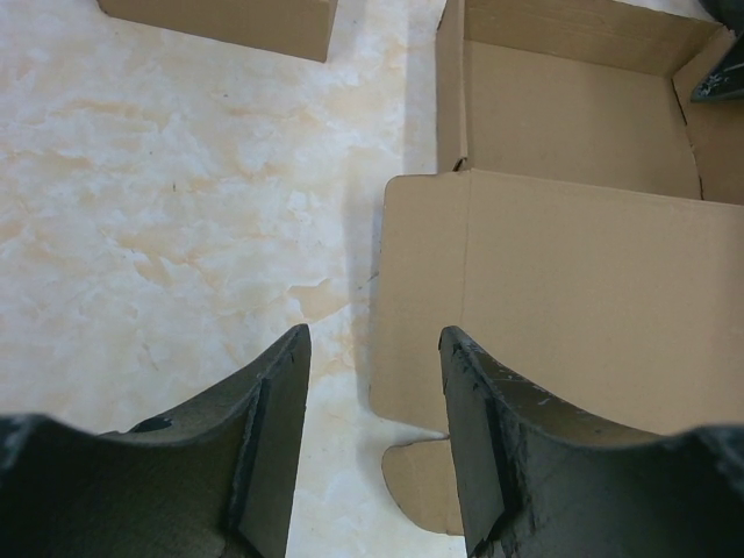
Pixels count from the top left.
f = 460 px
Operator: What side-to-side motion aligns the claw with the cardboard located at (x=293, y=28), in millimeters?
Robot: left by 72
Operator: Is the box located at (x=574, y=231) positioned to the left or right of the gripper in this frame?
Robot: right
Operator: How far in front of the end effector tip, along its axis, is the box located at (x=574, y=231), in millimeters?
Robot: 158
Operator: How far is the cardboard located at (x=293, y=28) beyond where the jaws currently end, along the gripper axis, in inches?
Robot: 12.1
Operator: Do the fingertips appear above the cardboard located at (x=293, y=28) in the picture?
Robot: no
